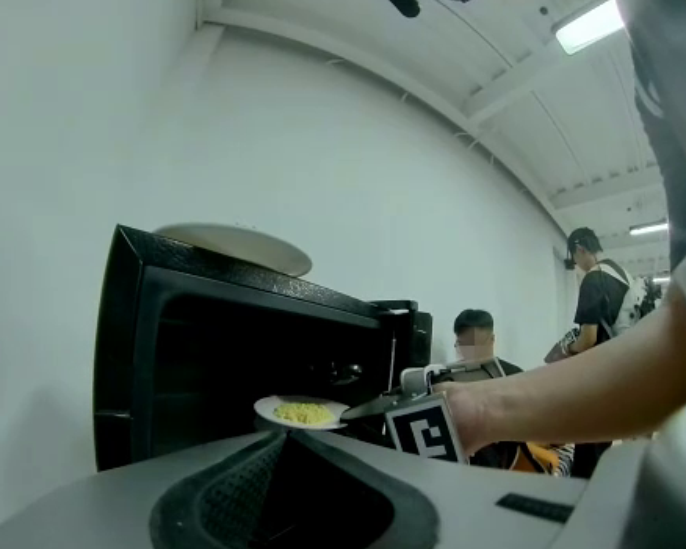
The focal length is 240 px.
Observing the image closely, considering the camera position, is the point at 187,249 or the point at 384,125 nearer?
the point at 187,249

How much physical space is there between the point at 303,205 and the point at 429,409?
1007 millimetres

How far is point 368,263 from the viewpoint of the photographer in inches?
46.15

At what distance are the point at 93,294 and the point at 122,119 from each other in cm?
67.7

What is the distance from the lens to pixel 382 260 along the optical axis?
1.22 m

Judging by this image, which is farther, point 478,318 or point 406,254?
point 406,254

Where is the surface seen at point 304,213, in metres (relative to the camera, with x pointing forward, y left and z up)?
(1.056, 0.164, 0.277)

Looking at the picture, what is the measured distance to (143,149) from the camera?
71.8 cm

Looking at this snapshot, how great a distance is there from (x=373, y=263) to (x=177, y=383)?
1002 millimetres

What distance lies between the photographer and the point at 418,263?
134.0cm

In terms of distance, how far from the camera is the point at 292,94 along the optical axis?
3.797ft

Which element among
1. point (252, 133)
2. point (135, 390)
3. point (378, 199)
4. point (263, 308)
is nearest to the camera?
point (135, 390)

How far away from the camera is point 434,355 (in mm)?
1299

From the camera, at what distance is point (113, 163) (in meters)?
0.58

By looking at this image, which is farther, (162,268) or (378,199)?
(378,199)

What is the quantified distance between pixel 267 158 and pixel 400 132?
37.02 inches

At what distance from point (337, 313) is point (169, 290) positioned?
17.8cm

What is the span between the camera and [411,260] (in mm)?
1314

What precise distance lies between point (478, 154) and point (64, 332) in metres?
2.78

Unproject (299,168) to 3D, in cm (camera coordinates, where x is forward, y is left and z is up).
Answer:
(108.7, 18.5, 50.8)

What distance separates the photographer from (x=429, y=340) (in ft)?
1.21

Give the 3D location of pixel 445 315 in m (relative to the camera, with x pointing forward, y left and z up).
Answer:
(1.389, -0.611, -0.225)

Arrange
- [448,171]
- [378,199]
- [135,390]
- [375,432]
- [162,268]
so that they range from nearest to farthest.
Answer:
[135,390] < [162,268] < [375,432] < [378,199] < [448,171]
